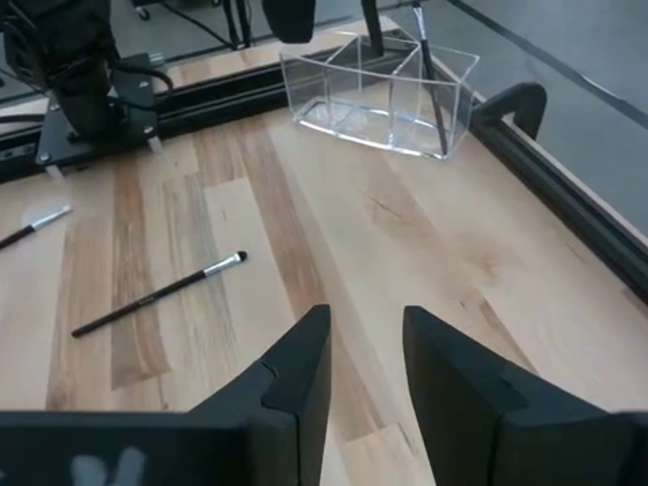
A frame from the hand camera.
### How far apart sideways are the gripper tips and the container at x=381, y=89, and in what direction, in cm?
right by 4.0 centimetres

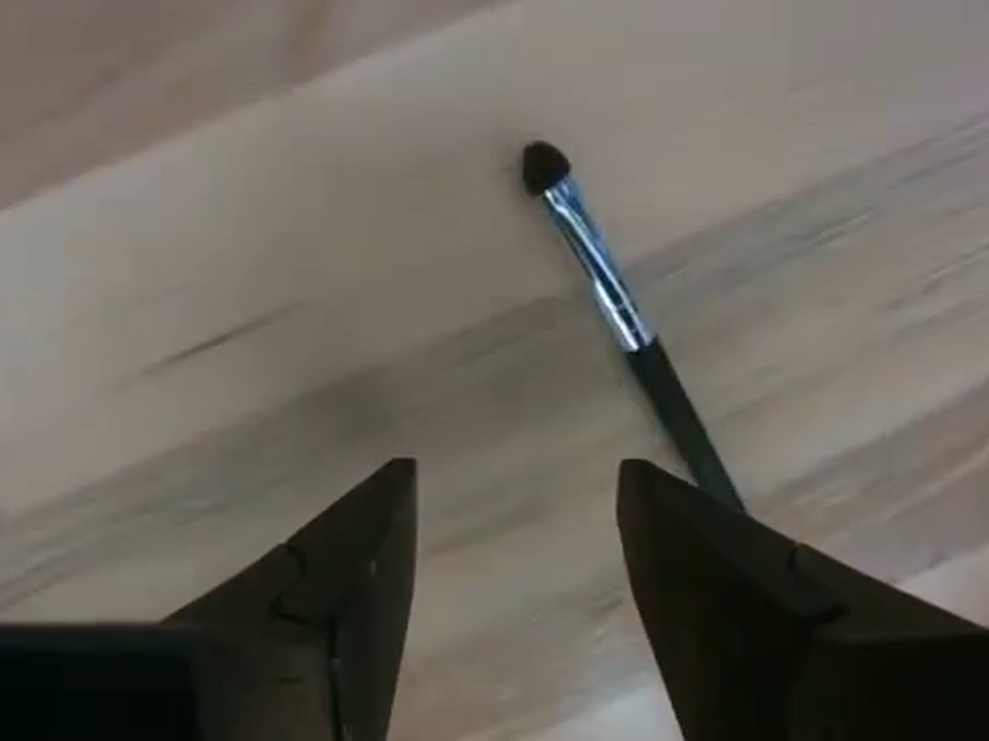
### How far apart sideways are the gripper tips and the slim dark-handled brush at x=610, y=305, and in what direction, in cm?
right by 1.4 centimetres

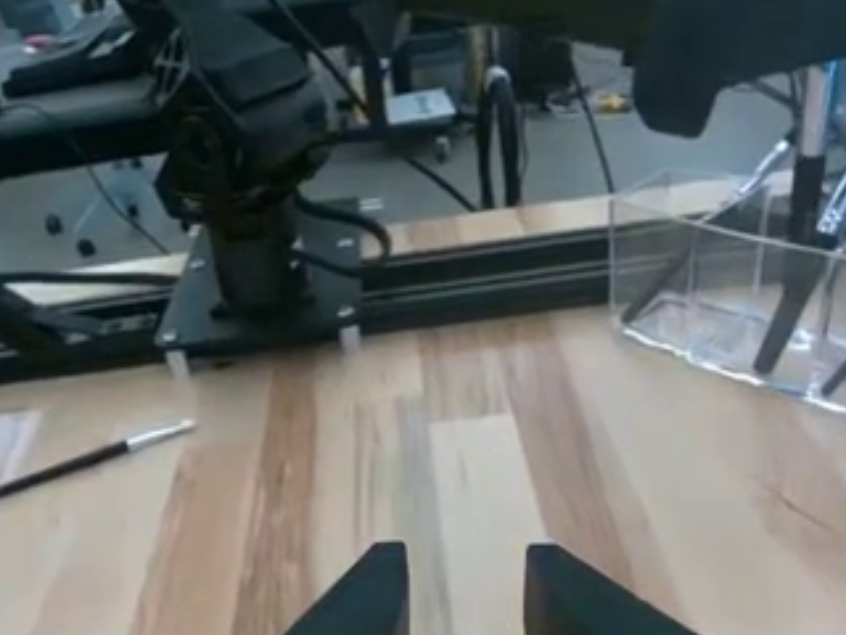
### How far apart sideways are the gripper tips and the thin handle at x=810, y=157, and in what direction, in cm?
right by 19.0 centimetres

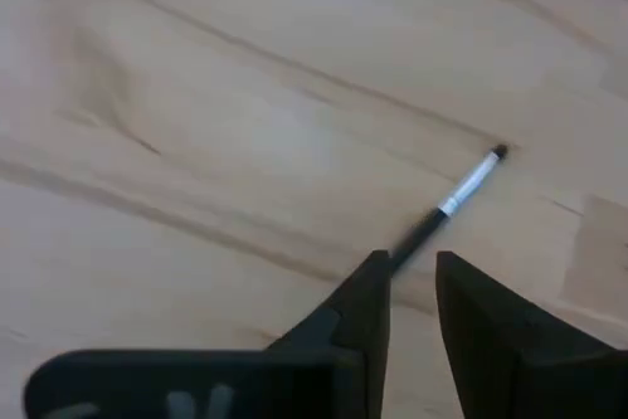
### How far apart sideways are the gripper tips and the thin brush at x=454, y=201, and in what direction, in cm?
right by 2.0 centimetres

